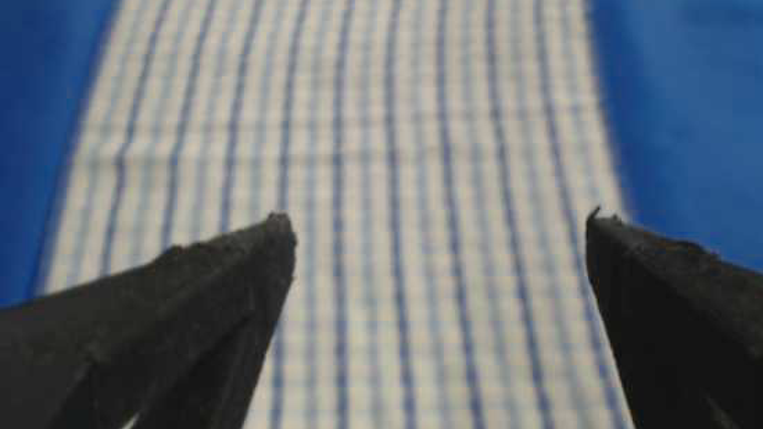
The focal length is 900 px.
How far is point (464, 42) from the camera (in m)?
0.469
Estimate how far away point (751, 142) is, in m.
0.425
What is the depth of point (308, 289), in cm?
38.1
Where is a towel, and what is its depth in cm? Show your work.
Location: (403, 153)
Endpoints: (51, 234), (621, 201)
Size in the image = √((621 − 51)² + (234 − 201)²) = 571 px
True size ≈ 25.3 cm
Depth = focal length × true size ÷ size in the image = 900 × 25.3 ÷ 571 = 39.9 cm
